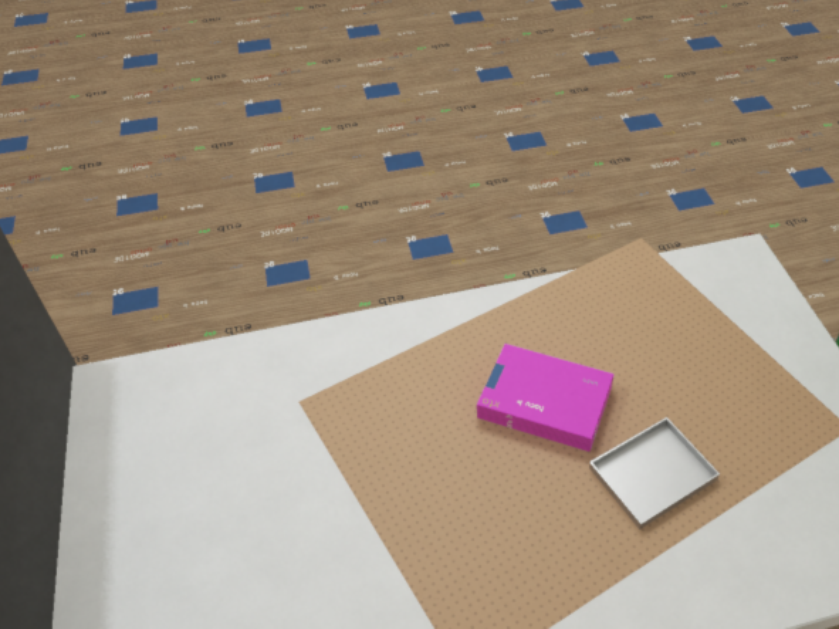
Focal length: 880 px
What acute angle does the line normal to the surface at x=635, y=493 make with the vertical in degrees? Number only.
0

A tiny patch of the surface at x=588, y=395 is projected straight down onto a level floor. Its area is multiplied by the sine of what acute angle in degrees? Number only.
90

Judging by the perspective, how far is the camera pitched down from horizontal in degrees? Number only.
48

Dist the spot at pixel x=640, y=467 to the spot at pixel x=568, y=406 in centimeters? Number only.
10

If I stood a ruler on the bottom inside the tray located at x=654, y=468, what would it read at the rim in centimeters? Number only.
1

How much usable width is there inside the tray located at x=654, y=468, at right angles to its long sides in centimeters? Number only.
8

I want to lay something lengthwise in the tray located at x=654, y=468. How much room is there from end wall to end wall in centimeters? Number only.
10

